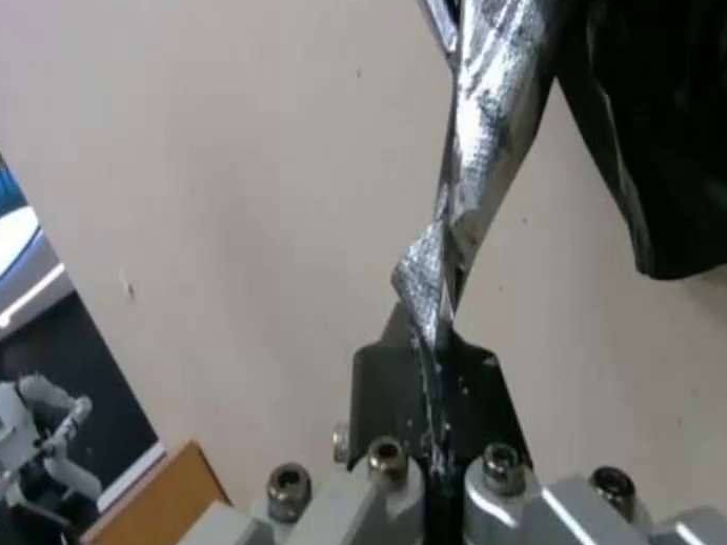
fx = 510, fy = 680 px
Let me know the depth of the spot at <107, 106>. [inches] 37.3 inches
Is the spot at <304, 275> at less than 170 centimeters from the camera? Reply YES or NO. YES
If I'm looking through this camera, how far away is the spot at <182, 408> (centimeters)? 140.4 centimeters
